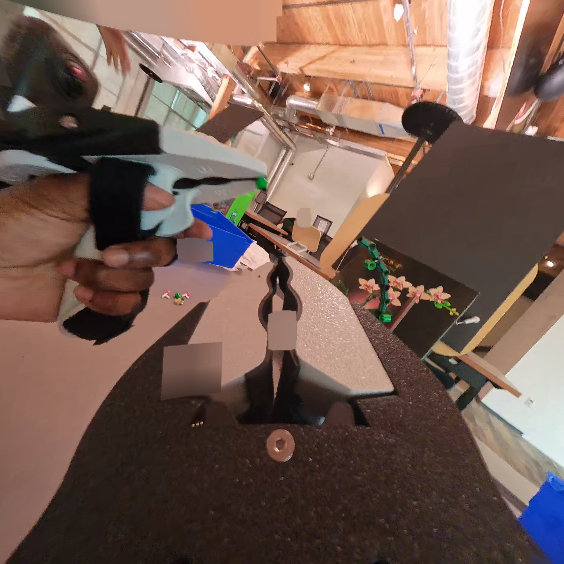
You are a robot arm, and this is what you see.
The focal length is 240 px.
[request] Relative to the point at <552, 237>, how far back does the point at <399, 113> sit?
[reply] roughly 271.8 cm
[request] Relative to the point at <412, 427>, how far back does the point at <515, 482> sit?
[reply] roughly 41.5 cm
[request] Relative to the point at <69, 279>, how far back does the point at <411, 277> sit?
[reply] roughly 25.6 cm
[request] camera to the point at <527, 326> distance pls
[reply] roughly 385.1 cm
